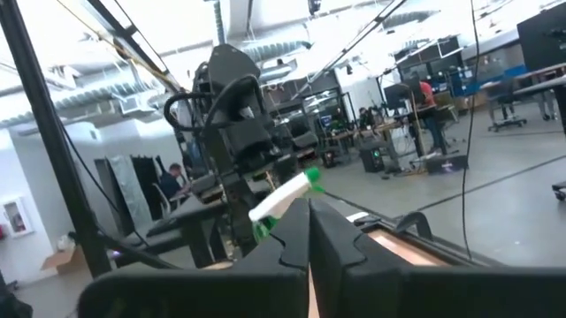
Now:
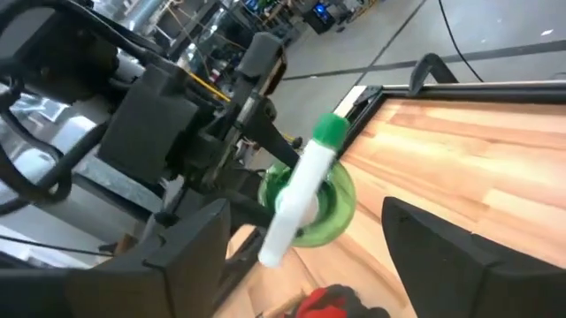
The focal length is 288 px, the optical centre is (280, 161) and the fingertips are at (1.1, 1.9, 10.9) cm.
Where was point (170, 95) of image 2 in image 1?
[264, 128]
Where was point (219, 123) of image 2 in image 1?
[270, 156]
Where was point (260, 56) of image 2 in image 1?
[304, 140]
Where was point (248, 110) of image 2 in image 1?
[284, 159]
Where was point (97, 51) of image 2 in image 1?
[247, 98]
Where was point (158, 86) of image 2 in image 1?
[262, 122]
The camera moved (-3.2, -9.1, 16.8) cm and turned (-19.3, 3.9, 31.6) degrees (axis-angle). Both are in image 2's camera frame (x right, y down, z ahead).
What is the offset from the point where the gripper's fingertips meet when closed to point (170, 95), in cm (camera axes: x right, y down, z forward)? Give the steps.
Same point in image 1: (264, 128)
Lens distortion: small
With the camera's turn undone = (264, 128) rotated by (19.3, -3.9, -31.6) degrees = (198, 47)
Shift in y = 47 − 95 = -48 px
Pixels from centre = 47 − 161 = -114 px
Depth = (focal length × move down − pixels from centre × move ahead) ÷ shift = (288 × (-9.1) − (-114) × 16.8) ÷ (-48) = (-2620.8 − (-1915.2)) ÷ (-48) = -705.6 ÷ (-48) = 14.7 cm
Right of the camera = (x − centre x) × depth ÷ focal length = (170 − 280) × 14.7 ÷ 288 = -5.6 cm
Down from the camera = (y − centre y) × depth ÷ focal length = (95 − 161) × 14.7 ÷ 288 = -3.4 cm
From the fingertips = (right, down, depth) − fingertips = (-5.6, -3.4, 14.7) − (1.1, 1.9, 10.9) = (-6.7, -5.3, 3.8) cm
Would closing now pinch that exact spot? no
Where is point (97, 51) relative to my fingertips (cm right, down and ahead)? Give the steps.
Same point in image 1: (247, 98)
Lens distortion: small
With the camera's turn undone = (247, 98) rotated by (19.3, -3.9, -31.6) degrees = (161, 26)
Shift in x = 161 − 97 = 64 px
Pixels from centre = 161 − 280 = -119 px
Depth = (focal length × move right − pixels from centre × move ahead) ÷ shift = (288 × (-3.2) − (-119) × 16.8) ÷ 64 = (-921.6 − (-1999.2)) ÷ 64 = 1077.6 ÷ 64 = 16.8 cm
Right of the camera ≈ -10.8 cm
Down from the camera ≈ -6.5 cm
From the fingertips = (right, down, depth) − fingertips = (-10.8, -6.5, 16.8) − (1.1, 1.9, 10.9) = (-11.9, -8.4, 5.9) cm
Would closing now pinch that exact spot? no
